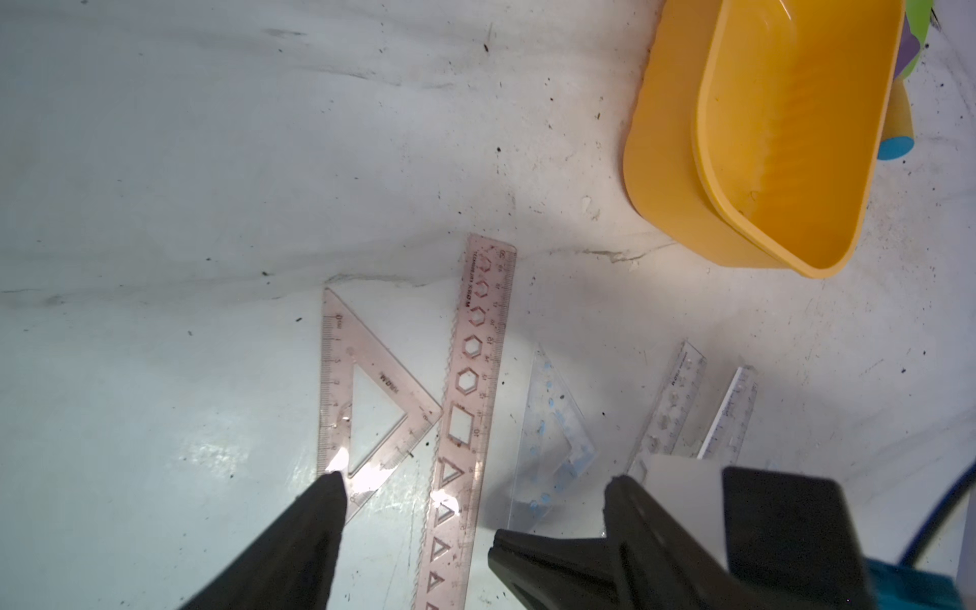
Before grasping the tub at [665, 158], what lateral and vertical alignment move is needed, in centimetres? Right 10.4 centimeters; up 6.8 centimeters.
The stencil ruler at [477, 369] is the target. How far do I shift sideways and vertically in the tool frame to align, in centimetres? Left 0.2 centimeters; down 3.2 centimeters.
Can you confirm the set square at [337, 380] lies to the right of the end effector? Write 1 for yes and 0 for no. 0
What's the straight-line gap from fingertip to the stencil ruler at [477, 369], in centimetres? 9.9 centimeters.
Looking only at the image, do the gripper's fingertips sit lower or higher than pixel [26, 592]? Higher.
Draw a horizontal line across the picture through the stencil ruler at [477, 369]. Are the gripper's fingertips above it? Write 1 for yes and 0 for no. 0.
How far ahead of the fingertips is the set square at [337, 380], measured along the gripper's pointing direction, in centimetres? 7.0 centimeters.
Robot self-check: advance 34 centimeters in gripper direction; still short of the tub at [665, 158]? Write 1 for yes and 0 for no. 0
